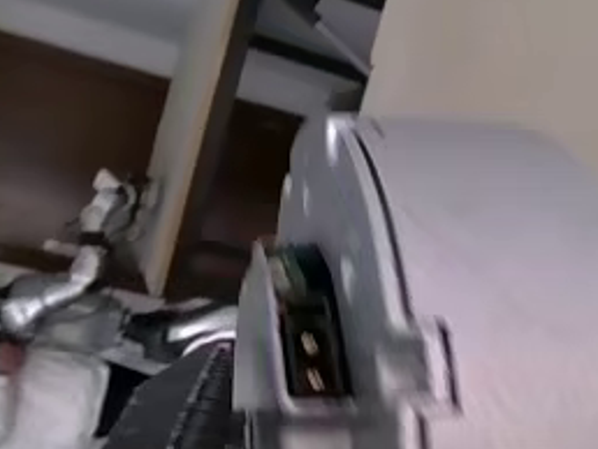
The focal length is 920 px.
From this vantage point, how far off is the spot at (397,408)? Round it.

3 inches

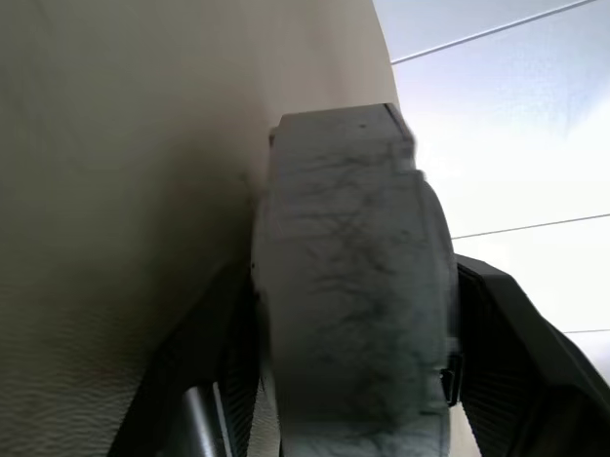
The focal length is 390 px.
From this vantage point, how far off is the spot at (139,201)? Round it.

3 inches

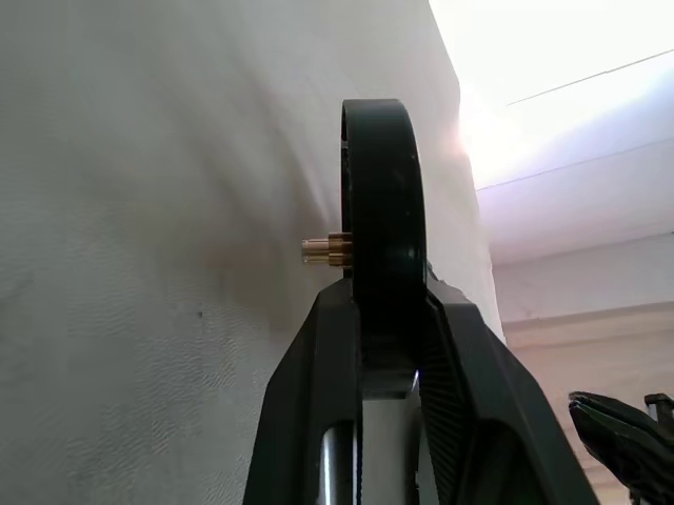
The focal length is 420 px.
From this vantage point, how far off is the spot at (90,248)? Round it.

3 inches

